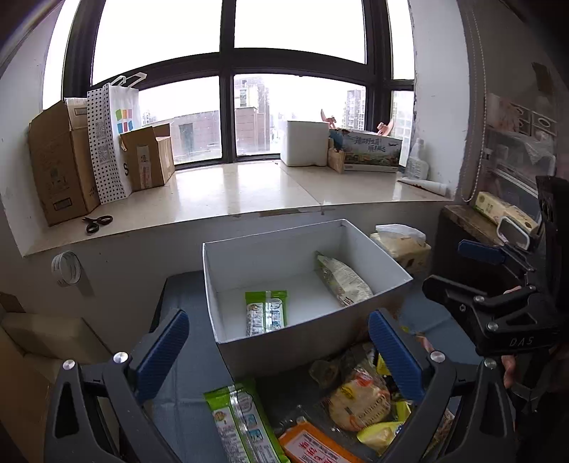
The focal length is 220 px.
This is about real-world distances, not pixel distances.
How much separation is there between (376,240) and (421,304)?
17.9 centimetres

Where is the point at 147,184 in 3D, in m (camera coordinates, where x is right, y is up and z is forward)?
(-0.456, 0.213, 0.628)

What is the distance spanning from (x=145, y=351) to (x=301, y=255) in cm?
39.1

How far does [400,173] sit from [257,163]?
636 mm

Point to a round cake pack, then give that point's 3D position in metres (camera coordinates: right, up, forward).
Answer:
(359, 399), at (0.097, -0.186, 0.208)

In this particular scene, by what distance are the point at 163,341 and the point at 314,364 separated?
0.260 metres

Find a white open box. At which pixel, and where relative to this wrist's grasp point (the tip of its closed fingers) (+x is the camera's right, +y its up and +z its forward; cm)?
[284, 349], offset (0.6, -9.2, 12.0)

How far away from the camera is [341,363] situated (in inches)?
10.93

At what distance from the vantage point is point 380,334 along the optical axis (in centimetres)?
9.6

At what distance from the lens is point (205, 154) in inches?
34.31

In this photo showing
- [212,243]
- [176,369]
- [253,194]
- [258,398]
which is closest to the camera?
[258,398]

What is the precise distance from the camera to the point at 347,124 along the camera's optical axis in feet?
3.117

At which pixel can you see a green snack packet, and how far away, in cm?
(266,313), 36.7 cm

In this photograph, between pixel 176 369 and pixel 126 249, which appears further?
pixel 126 249

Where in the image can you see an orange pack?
(313, 445)

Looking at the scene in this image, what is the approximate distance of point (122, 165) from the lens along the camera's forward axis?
1.770ft

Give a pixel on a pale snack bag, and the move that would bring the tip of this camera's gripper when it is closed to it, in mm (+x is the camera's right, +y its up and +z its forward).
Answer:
[343, 279], offset (118, -26, 265)

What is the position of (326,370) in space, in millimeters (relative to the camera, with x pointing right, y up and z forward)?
(63, -169, 262)

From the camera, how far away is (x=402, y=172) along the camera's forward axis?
0.849 metres

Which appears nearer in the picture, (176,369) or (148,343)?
(148,343)

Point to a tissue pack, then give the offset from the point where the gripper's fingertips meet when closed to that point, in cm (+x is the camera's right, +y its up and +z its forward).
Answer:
(402, 242), offset (27.4, 4.5, 30.7)

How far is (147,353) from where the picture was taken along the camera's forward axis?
6.9 cm

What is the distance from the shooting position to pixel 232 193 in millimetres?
550
